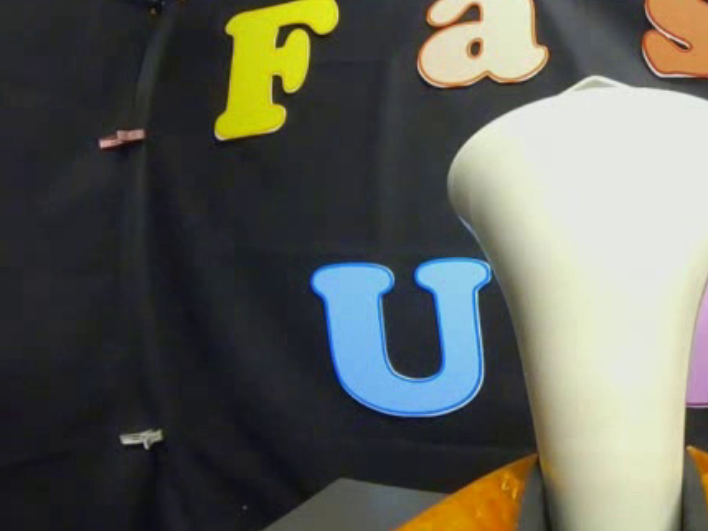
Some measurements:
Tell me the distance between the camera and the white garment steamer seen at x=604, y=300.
0.110 m
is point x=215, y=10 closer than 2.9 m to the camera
yes
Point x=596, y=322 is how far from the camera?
0.110 m
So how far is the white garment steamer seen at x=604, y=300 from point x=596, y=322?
0.006 m
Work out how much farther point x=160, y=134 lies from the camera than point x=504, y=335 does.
0.328 m
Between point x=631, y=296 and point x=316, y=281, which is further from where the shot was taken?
point x=316, y=281
